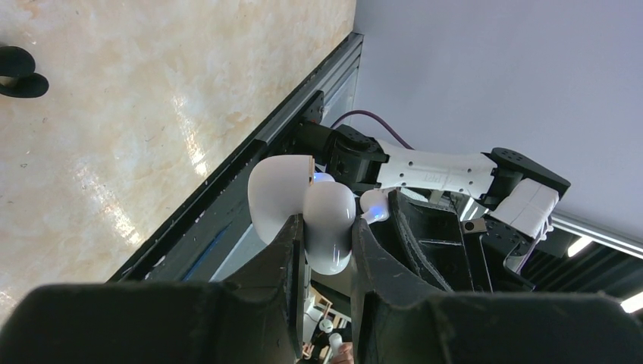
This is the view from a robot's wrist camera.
* **range to the point at x=423, y=130:** 804 millimetres
* **the point at x=425, y=32 z-depth:** 653 millimetres
* **the point at x=435, y=35 depth value:** 649 millimetres
* **the point at x=489, y=149 distance to camera:** 764 millimetres
* **the point at x=76, y=177 camera range:** 221 millimetres
